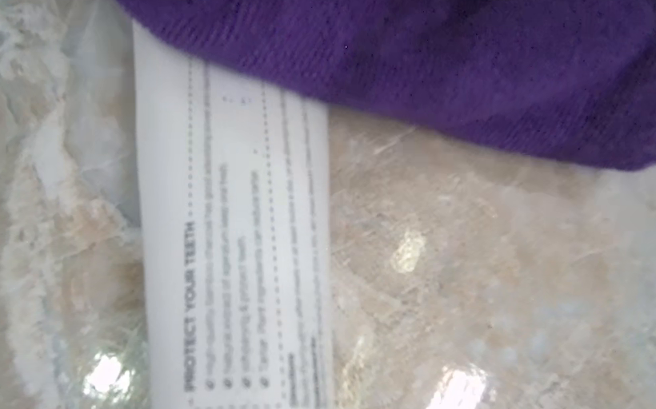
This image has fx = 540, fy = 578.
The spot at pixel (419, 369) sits 11.5cm from the camera.
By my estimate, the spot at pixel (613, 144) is 13.0cm from the camera.
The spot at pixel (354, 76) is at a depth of 11.1cm.
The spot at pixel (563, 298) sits 12.8cm from the camera.
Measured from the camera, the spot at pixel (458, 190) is 12.9cm away.
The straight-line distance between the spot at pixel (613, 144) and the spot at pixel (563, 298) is 3.4cm.
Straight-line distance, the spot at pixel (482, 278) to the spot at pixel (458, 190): 1.9cm.
